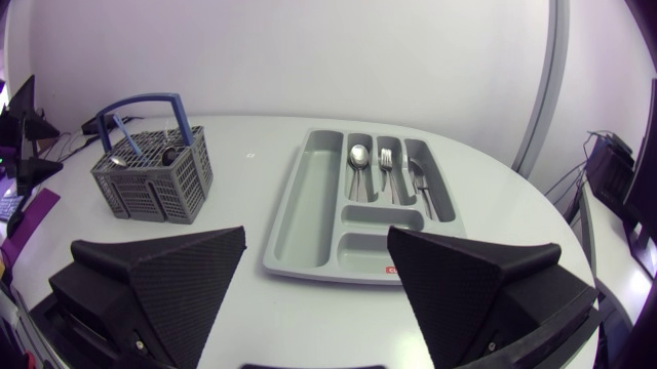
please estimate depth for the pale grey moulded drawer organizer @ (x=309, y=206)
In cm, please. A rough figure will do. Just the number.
40

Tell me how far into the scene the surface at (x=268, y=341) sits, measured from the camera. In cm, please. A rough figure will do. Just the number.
21

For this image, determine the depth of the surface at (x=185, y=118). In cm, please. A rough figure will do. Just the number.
32

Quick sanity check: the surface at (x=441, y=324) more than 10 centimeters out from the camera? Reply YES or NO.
NO

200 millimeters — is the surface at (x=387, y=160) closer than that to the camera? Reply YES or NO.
NO

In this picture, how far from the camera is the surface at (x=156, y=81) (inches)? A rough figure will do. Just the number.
29

